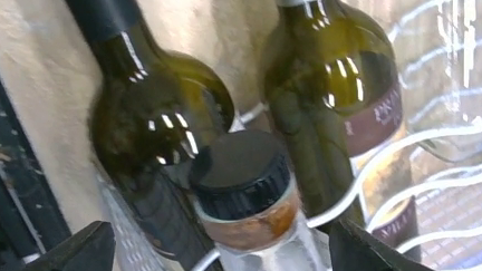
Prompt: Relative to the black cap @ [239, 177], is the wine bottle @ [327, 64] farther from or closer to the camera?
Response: farther

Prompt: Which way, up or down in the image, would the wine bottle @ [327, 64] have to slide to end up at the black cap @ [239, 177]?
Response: down

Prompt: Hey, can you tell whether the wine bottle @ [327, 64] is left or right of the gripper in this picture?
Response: right

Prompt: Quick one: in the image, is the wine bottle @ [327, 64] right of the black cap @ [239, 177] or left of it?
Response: right

